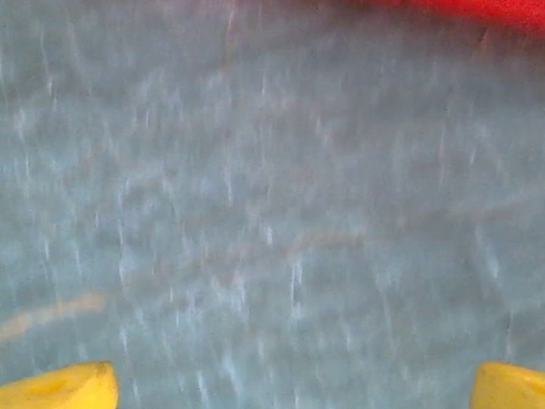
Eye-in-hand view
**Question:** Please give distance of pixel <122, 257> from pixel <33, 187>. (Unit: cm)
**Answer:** 5.1cm

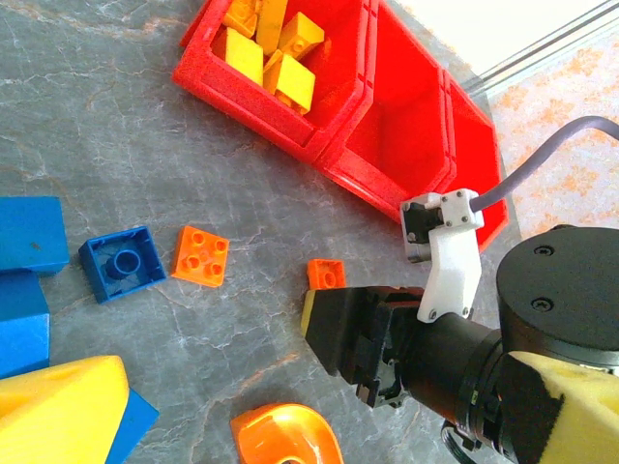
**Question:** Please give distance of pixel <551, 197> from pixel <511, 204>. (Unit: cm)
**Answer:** 8.0cm

